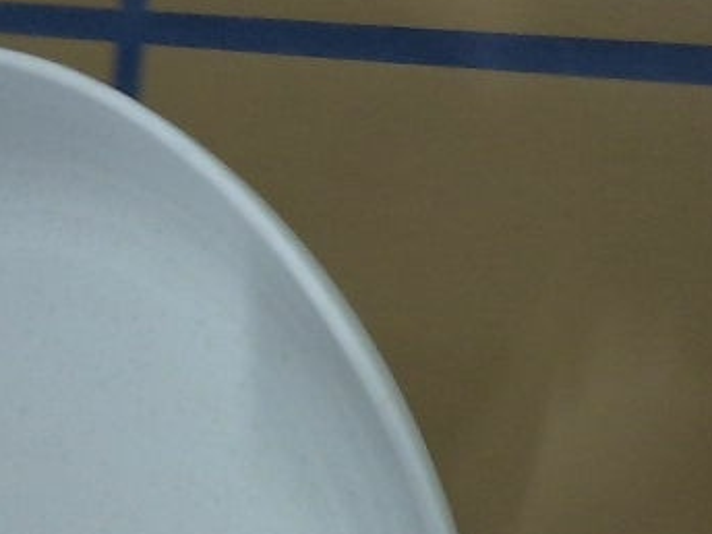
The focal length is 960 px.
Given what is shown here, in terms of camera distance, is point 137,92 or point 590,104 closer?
point 590,104

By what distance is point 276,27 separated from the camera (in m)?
0.265

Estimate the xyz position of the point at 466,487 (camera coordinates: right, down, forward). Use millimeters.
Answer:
(29, 57, 250)

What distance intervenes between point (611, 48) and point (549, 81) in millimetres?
17

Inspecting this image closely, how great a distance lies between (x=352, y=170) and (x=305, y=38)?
0.129ft

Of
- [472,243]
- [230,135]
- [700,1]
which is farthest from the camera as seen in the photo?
[230,135]

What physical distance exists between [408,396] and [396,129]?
0.071 meters

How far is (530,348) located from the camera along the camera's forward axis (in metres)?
0.244

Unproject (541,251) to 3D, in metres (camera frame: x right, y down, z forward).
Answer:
(0.047, -0.004, 0.242)

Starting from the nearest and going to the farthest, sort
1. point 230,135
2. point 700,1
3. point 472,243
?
point 700,1
point 472,243
point 230,135

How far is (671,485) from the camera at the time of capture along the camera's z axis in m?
0.234

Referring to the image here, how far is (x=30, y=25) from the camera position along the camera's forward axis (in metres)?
0.292

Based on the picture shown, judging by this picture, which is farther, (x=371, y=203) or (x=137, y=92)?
(x=137, y=92)

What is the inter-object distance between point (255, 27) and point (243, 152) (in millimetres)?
35

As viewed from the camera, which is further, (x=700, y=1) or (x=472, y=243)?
(x=472, y=243)

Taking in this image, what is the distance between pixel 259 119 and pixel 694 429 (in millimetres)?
140

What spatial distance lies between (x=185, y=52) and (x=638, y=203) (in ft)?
0.439

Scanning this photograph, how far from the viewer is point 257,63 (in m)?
0.267

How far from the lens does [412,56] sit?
251mm

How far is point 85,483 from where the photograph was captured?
0.197 m

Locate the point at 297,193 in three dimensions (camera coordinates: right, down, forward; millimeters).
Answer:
(-16, -20, 264)

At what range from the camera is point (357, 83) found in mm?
257

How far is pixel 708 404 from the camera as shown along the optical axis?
9.05 inches
